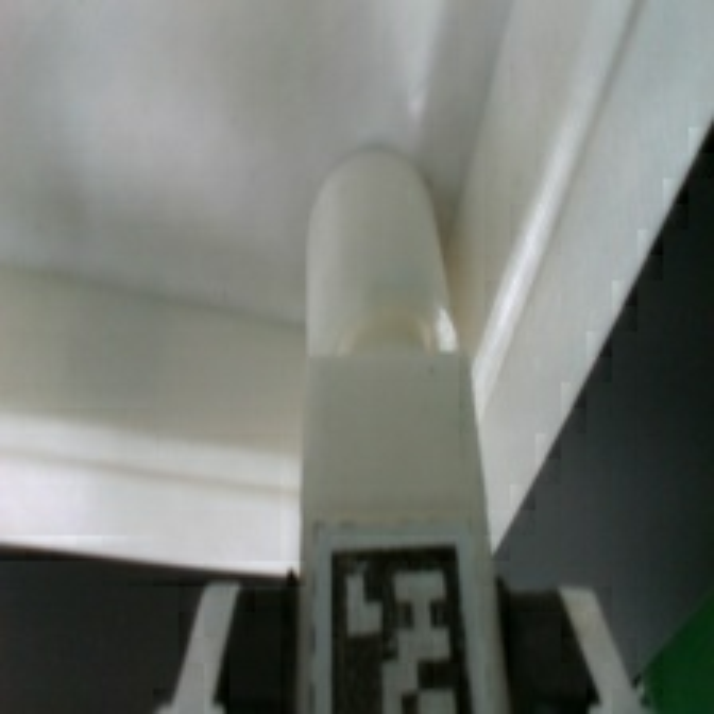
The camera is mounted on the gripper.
the spot at pixel column 100, row 189 depth value ... 115 millimeters
depth at the spot at pixel column 227, row 431 ... 119 millimeters
depth to the spot at pixel column 517, row 415 ... 121 millimeters
the spot at pixel column 266, row 154 distance to camera ... 115 millimeters
